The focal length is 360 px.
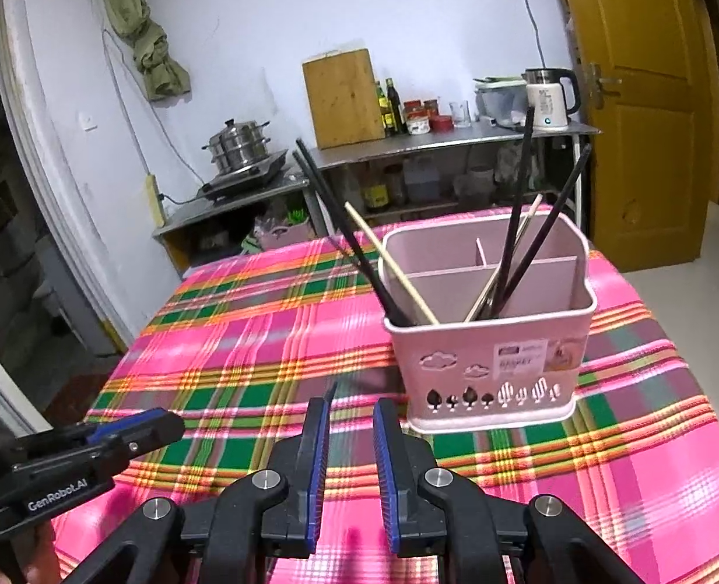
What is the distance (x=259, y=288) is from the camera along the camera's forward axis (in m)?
0.578

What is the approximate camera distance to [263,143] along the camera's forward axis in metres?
1.388

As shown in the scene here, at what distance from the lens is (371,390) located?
1.094ft

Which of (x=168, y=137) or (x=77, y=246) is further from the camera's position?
(x=168, y=137)

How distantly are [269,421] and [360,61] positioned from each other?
5.056ft

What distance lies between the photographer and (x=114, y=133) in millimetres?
1132

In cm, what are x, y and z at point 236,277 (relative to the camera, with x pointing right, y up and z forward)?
(-23.1, 3.0, 64.9)

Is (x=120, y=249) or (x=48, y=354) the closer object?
(x=120, y=249)

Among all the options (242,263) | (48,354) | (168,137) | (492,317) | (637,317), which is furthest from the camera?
(48,354)

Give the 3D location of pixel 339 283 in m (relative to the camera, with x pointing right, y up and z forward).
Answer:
(-0.029, 0.012, 0.518)

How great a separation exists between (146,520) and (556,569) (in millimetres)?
85

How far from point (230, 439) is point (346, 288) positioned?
26.1cm

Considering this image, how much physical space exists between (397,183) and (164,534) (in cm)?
163.3

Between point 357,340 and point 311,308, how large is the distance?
0.350 feet

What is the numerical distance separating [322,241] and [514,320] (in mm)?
519

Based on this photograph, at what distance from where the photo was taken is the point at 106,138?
109.2 cm

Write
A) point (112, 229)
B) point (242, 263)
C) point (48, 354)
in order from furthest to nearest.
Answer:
point (48, 354)
point (112, 229)
point (242, 263)

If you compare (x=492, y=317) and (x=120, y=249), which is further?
(x=120, y=249)

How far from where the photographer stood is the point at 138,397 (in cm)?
40.7

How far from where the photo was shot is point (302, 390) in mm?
357

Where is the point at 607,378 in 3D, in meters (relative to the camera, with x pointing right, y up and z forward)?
(0.228, -0.074, 0.264)

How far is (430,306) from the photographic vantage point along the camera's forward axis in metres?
0.267

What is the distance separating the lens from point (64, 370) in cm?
191.8
